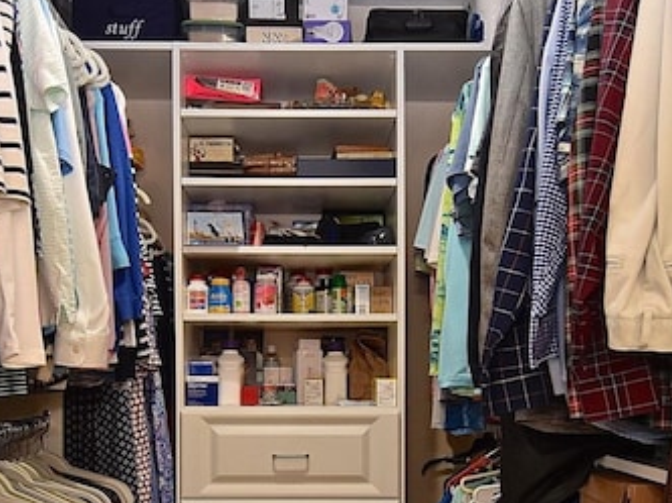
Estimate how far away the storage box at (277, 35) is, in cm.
246.7
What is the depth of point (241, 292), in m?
2.508
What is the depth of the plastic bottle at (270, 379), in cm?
263.5
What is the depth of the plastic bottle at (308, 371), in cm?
257.8
